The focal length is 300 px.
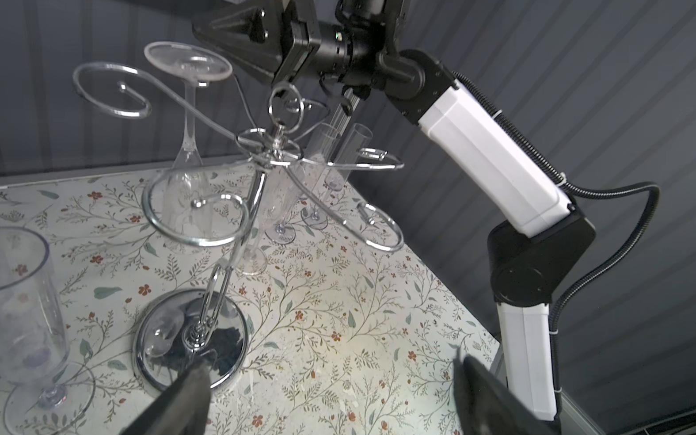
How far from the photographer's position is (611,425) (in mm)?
718

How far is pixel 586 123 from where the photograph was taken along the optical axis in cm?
61.6

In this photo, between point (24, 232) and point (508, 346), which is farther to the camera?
point (508, 346)

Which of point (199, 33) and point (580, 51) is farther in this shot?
point (580, 51)

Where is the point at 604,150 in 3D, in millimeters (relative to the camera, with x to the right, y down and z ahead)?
(506, -125, 609)

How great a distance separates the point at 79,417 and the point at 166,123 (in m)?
0.470

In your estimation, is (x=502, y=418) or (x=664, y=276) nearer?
(x=502, y=418)

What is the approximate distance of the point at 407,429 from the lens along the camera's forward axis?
0.493 metres

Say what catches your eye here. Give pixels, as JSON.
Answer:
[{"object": "clear wine glass", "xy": [187, 64]}, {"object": "chrome wine glass rack", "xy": [192, 338]}]

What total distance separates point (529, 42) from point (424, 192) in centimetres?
39.5

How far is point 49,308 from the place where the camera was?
20.5cm

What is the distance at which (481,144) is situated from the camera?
0.326 meters

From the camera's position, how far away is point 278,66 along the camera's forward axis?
10.93 inches

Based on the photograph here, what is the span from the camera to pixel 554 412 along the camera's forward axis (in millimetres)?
424

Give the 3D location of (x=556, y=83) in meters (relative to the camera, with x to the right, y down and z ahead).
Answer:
(0.432, -0.261, 0.629)

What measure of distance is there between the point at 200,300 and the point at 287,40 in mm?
359

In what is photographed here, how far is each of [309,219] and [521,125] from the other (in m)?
0.524

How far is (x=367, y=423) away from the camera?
1.536 feet
